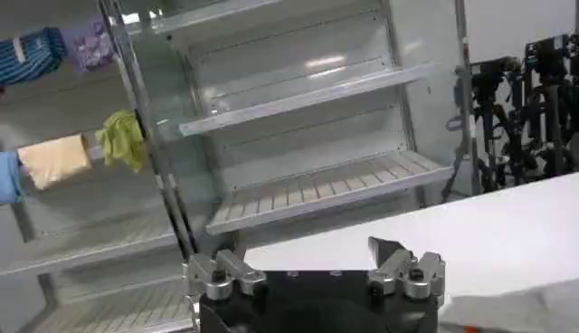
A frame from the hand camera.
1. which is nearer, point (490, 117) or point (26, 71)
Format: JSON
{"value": "point (26, 71)"}
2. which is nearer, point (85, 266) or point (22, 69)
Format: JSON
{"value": "point (22, 69)"}
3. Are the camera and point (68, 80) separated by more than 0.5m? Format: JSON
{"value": true}
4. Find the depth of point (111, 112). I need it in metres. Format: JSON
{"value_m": 1.26}
